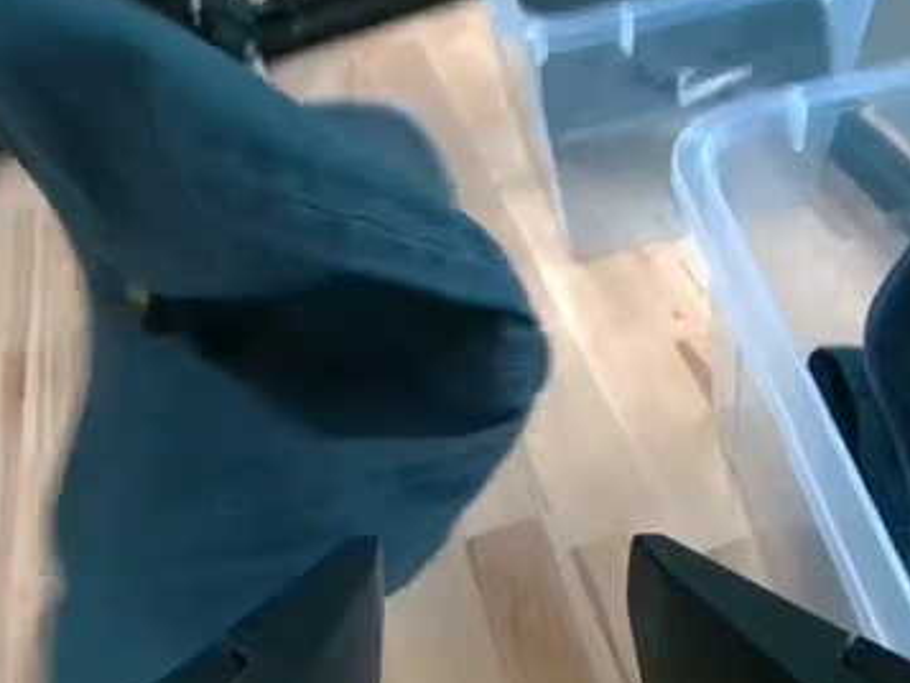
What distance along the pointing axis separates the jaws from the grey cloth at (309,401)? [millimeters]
63 millimeters

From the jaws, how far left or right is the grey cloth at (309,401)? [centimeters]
left 3.8 centimeters

